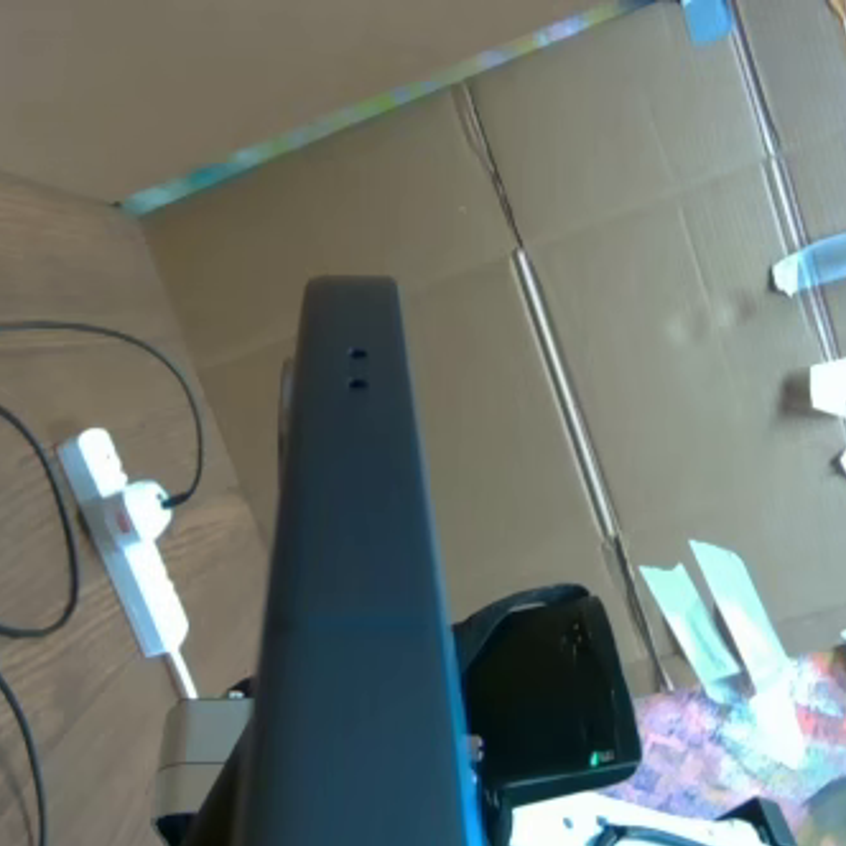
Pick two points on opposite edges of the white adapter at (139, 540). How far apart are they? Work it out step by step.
Physical span: about 20.7 cm
Edges: (90, 429), (183, 639)
Span in the image = sqrt((183 - 90)^2 + (639 - 429)^2) = 230 px
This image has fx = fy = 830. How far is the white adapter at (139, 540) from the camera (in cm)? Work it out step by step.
Distance from the camera = focal length * physical span / span in the image = 830 * 20.7 / 230 = 74.7 cm
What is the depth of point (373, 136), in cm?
101.6
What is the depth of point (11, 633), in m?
0.574
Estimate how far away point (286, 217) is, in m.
1.048
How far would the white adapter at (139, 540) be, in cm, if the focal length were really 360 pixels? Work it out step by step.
Distance from the camera = focal length * physical span / span in the image = 360 * 20.7 / 230 = 32.4 cm
